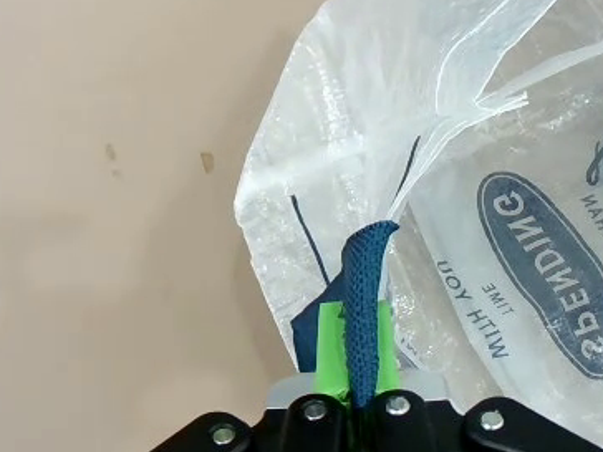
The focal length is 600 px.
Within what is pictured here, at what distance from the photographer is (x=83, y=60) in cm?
35.6

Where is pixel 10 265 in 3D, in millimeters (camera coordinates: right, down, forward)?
(-179, 25, 339)

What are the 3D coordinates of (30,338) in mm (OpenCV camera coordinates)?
(-167, 69, 339)

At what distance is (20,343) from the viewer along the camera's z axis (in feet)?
1.106

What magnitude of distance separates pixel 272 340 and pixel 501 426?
0.274 m

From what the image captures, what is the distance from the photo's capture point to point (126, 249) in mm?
355

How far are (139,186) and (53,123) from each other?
0.069 m

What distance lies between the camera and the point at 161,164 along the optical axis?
0.362 metres

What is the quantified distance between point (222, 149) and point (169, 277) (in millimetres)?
85

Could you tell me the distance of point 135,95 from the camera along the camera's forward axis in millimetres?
361

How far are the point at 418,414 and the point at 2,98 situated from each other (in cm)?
33.9

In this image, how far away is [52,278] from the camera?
34.5 cm

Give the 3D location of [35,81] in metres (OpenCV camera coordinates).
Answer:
(-0.171, -0.088, 0.349)

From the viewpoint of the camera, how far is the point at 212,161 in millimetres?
368

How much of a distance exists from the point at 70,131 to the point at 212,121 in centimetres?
9.1

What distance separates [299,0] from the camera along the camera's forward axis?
0.386m

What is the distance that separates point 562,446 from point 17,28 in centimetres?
38.2

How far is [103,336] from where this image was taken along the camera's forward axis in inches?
13.70
